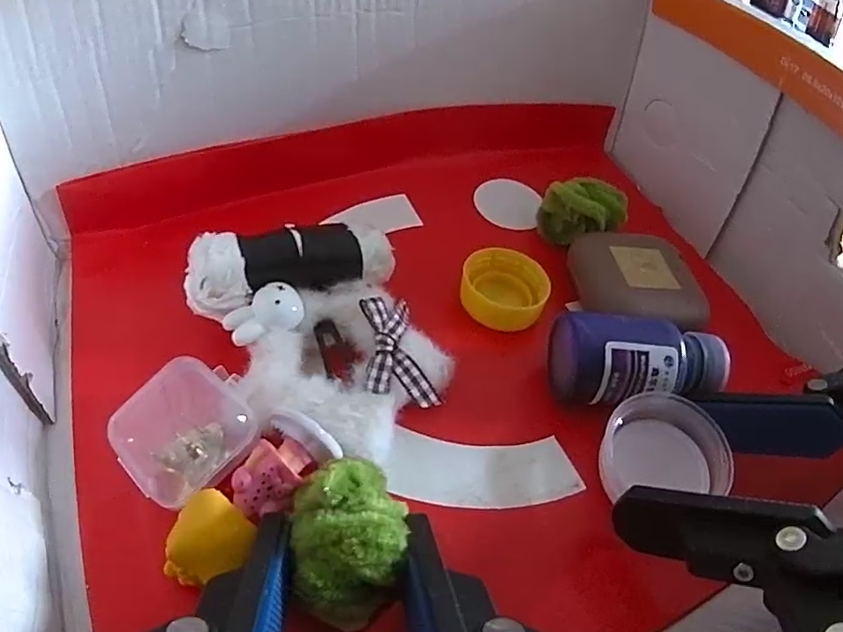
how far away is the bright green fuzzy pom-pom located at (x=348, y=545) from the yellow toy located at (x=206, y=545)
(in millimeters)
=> 34 millimeters
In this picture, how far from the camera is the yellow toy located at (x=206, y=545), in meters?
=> 0.115 meters
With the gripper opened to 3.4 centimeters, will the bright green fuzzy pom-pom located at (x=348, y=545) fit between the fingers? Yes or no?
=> yes
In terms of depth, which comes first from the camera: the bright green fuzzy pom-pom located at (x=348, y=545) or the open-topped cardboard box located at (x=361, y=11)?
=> the bright green fuzzy pom-pom
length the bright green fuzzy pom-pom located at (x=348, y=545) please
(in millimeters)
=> 38 millimeters
